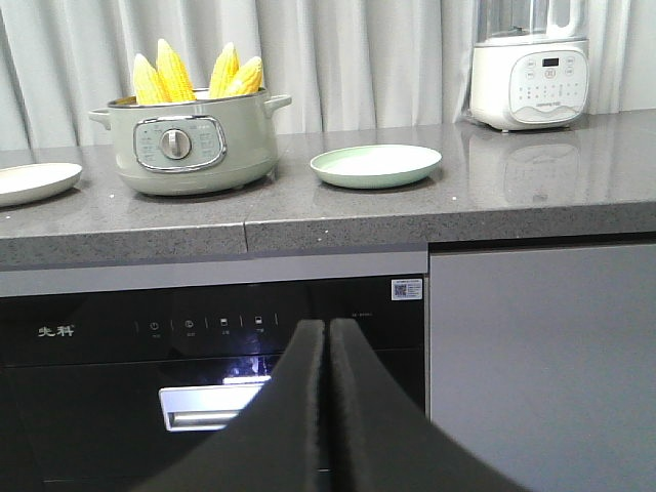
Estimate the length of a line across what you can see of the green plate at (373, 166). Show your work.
Physical size: about 18.8 cm
Edge pixels: (311, 166), (436, 166)
Apparent size = 436 - 311 = 125 px
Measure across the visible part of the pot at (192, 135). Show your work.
Physical size: about 12.5 cm
Edge pixels: (189, 101), (197, 193)
Apparent size = sqrt((197 - 189)^2 + (193 - 101)^2) = 92 px
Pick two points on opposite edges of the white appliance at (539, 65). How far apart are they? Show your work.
Physical size: about 21.4 cm
Edge pixels: (473, 65), (587, 65)
Apparent size = 587 - 473 = 114 px
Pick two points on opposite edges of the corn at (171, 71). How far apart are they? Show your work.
Physical size: about 4.1 cm
Edge pixels: (161, 77), (183, 66)
Apparent size = sqrt((183 - 161)^2 + (77 - 66)^2) = 25 px
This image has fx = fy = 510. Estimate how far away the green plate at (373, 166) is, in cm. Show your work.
Distance = focal length * physical size / apparent size = 510 * 18.8 / 125 = 76.7 cm
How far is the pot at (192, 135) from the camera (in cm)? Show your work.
Distance = focal length * physical size / apparent size = 510 * 12.5 / 92 = 69.3 cm
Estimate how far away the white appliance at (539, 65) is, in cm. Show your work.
Distance = focal length * physical size / apparent size = 510 * 21.4 / 114 = 95.7 cm
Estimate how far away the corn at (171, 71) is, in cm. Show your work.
Distance = focal length * physical size / apparent size = 510 * 4.1 / 25 = 83.6 cm
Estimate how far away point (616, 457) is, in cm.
74.4
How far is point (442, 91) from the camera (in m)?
1.18
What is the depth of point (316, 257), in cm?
64.2
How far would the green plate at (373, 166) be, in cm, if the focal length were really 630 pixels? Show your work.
Distance = focal length * physical size / apparent size = 630 * 18.8 / 125 = 94.8 cm
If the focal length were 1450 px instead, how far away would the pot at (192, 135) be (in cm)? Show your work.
Distance = focal length * physical size / apparent size = 1450 * 12.5 / 92 = 197.0 cm
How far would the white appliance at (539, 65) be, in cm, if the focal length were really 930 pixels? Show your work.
Distance = focal length * physical size / apparent size = 930 * 21.4 / 114 = 174.6 cm
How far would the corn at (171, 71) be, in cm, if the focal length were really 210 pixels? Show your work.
Distance = focal length * physical size / apparent size = 210 * 4.1 / 25 = 34.4 cm
